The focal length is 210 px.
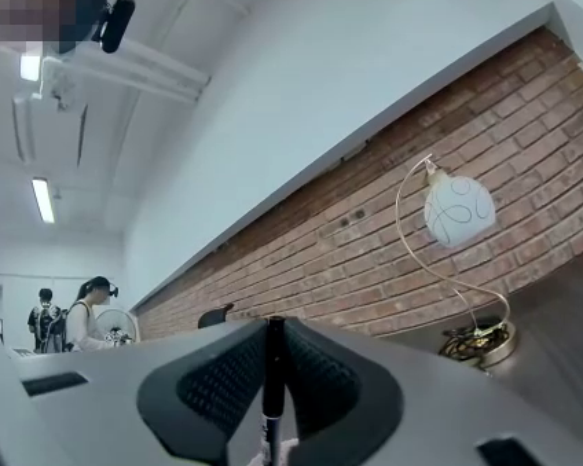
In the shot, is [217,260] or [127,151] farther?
[127,151]

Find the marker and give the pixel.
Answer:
[272, 406]

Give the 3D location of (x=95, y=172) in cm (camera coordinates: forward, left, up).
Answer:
(222.6, 285.6, 84.0)

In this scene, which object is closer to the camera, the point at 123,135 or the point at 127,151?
the point at 123,135

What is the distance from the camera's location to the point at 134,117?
5.709ft

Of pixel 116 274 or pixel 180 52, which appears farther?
pixel 116 274

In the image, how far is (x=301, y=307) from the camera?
3.015ft

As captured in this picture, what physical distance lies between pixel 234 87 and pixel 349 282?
1369 mm

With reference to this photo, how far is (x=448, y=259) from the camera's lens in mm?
571

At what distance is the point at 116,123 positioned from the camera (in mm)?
1756

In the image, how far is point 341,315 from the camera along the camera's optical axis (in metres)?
0.795

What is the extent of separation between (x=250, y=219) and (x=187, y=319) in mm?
1297

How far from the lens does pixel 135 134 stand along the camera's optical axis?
1934mm

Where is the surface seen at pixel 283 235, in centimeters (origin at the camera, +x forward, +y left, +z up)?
(101.2, 3.7, -1.4)

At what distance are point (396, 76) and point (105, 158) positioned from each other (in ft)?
10.910

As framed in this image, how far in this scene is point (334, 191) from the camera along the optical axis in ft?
2.771

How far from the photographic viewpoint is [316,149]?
0.746 meters

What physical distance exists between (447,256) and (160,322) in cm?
291.1
